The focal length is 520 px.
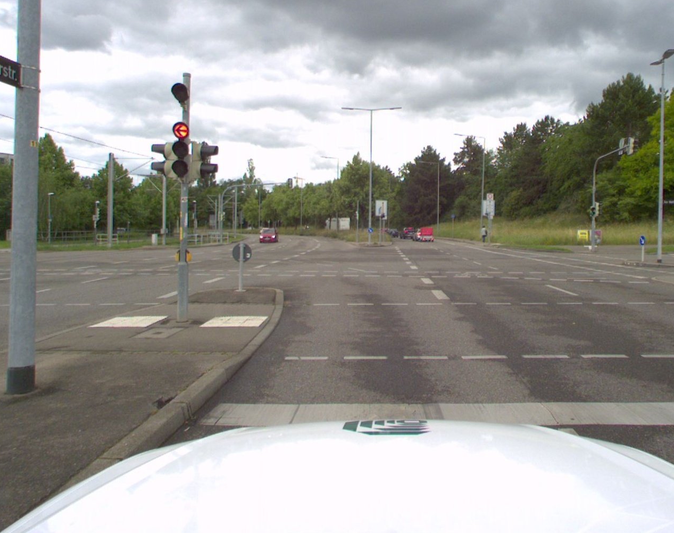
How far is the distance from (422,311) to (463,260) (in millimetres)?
15017

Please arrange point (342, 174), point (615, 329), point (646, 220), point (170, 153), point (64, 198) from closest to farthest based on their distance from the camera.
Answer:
point (615, 329), point (170, 153), point (646, 220), point (64, 198), point (342, 174)

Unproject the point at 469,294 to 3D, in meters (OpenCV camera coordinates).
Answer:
(2.98, 0.59, 11.34)

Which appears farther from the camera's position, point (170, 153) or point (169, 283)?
point (169, 283)

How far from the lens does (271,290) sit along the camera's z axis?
1148 centimetres

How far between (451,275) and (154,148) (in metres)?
10.4

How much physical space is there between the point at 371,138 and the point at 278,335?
3693 cm

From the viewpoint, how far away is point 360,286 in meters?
13.1

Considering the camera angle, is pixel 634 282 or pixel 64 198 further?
pixel 64 198

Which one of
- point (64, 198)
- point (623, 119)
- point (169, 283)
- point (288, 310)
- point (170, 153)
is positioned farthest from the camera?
point (64, 198)

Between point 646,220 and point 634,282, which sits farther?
point 646,220

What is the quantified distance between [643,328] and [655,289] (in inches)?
206

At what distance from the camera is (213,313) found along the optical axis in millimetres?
9159

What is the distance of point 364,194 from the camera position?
60.7m

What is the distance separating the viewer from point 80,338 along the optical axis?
7.33m

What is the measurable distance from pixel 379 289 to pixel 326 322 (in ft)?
13.5

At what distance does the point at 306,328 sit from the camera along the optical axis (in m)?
7.88

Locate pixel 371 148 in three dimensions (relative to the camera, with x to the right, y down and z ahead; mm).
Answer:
(2959, -9731, 42128)

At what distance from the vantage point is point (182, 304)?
10.4m

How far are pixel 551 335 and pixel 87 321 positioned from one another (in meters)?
7.22

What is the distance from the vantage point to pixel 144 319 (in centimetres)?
875

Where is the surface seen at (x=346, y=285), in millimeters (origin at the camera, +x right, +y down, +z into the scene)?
(314, 448, 13473)

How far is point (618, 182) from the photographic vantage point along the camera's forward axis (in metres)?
45.6
